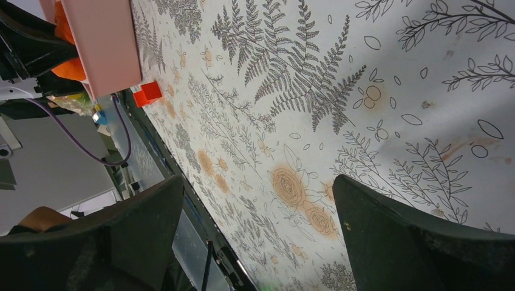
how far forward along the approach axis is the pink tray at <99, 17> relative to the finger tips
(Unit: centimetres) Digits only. 28
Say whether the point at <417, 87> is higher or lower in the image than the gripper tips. higher
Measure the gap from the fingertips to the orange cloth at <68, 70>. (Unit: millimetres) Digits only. 391
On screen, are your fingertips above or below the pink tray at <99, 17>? below
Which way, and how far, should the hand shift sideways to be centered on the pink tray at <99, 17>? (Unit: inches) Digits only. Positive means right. -9
